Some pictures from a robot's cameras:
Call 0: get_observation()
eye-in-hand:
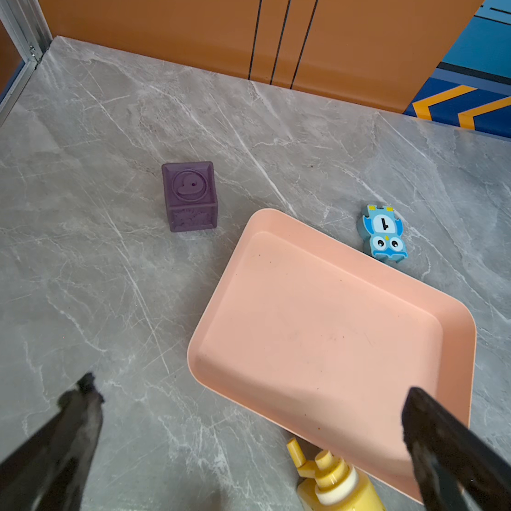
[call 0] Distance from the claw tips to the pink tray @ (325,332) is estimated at 0.27 meters.
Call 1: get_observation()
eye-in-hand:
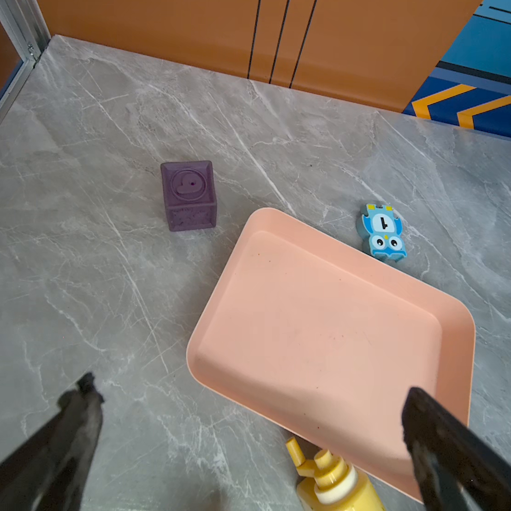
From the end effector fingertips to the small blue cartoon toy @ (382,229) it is 0.34 meters.
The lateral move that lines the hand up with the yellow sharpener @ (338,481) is 0.06 meters to the right.
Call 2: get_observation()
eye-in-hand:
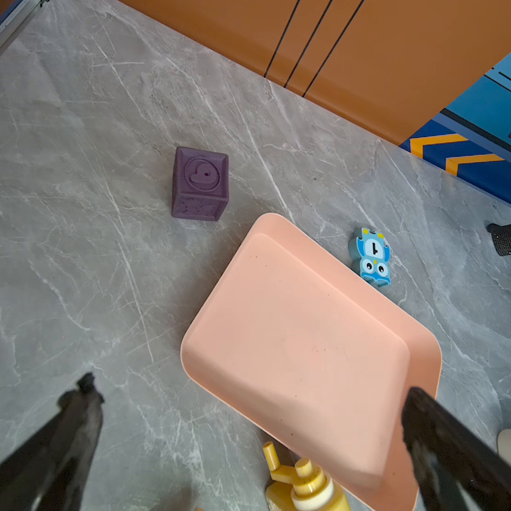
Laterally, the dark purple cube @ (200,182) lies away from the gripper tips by 0.06 meters to the left.
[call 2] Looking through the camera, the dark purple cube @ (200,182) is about 0.32 meters away.
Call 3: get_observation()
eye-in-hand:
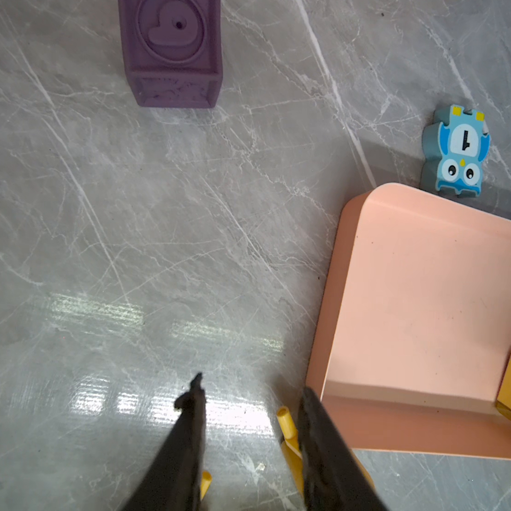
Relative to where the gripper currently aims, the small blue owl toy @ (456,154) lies 0.17 meters to the right and 0.02 meters up.
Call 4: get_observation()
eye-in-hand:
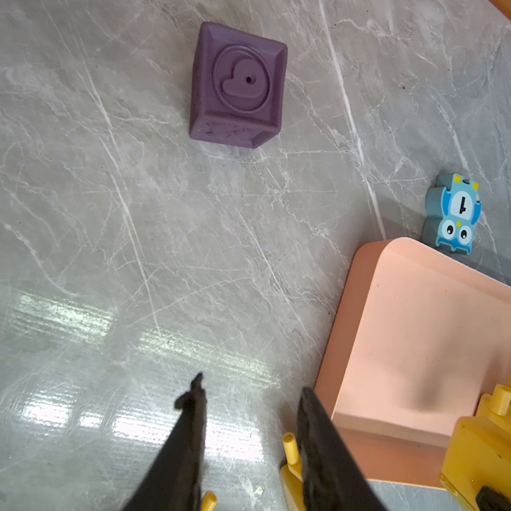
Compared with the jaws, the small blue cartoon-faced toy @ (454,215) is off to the right.
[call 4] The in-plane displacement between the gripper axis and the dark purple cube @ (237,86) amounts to 0.01 meters to the left and 0.08 meters up.
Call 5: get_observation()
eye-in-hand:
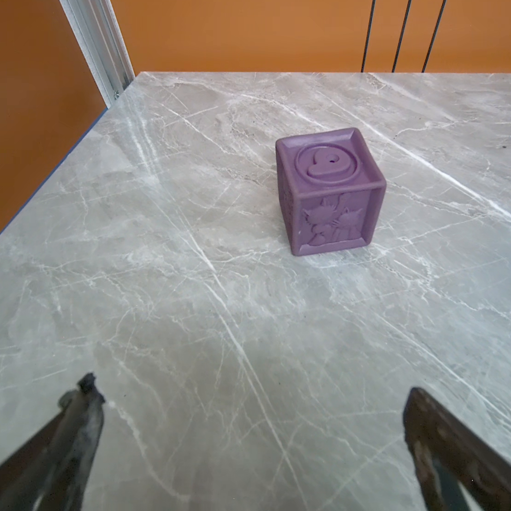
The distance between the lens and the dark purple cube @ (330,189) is 0.18 meters.
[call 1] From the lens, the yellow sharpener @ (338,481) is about 0.22 meters away.
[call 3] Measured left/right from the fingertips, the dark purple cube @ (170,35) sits 0.05 meters to the left.
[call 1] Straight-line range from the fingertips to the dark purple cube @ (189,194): 0.26 meters.
